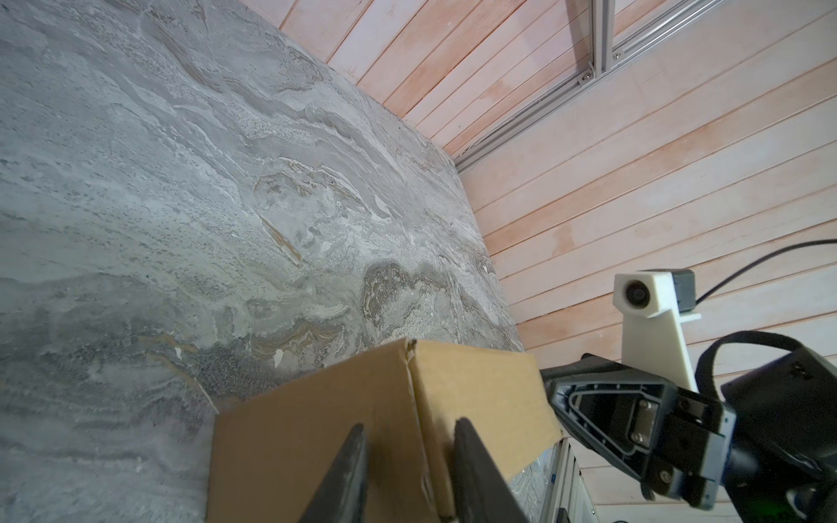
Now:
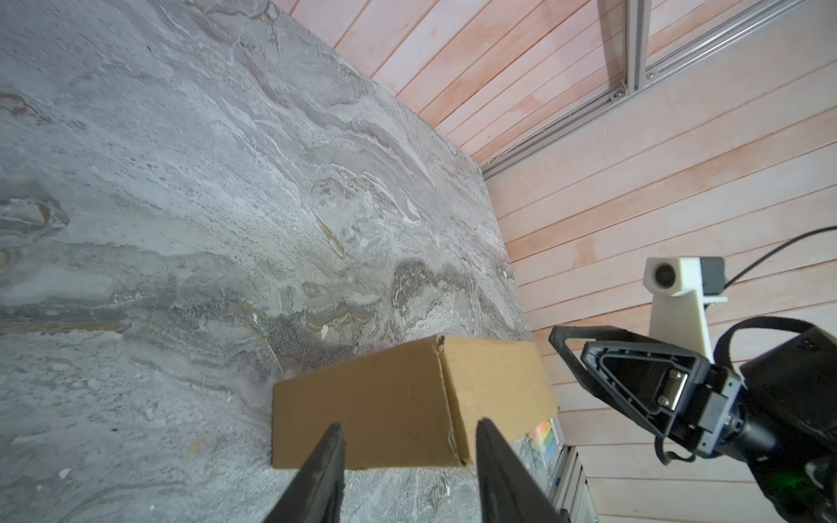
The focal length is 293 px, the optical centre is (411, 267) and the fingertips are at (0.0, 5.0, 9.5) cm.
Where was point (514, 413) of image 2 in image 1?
[509, 441]
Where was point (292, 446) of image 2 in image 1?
[225, 512]
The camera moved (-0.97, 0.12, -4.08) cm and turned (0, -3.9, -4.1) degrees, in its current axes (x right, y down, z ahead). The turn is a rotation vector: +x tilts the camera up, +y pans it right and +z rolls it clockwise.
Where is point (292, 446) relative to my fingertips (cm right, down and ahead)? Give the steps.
Same point in image 1: (225, 512)
Lens distortion: small
With the camera's turn undone = (225, 512) rotated by (0, 3.9, 4.1) degrees = (236, 489)
Disparity in x = 236 − 292 = -56 px
Pixels from centre = 236 − 411 = -175 px
Depth = (focal length × move right − pixels from centre × move ahead) ÷ disparity = (293 × (-0.97) − (-175) × (-4.08)) ÷ (-56) = (-284.21 − 714) ÷ (-56) = -998.21 ÷ (-56) = 17.8 cm
Right of the camera ≈ -7.2 cm
Down from the camera ≈ 10.2 cm
Offset = (right, down, depth) − fingertips = (-7.2, 10.2, 17.8) − (0.0, 5.0, 9.5) = (-7.2, 5.2, 8.3) cm
Between the fingers? no
